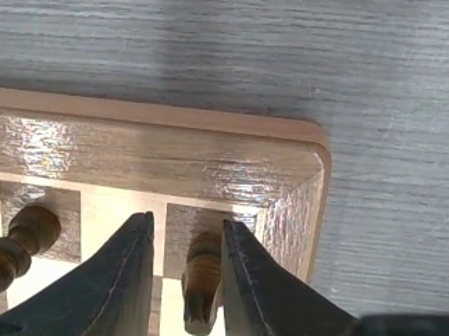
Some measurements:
During a left-to-right gripper sweep in the camera's view, is the dark pawn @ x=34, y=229 reached before or after the gripper's present spot?
before
Which side of centre, right or left, is the only one the dark pawn is absent from?
right
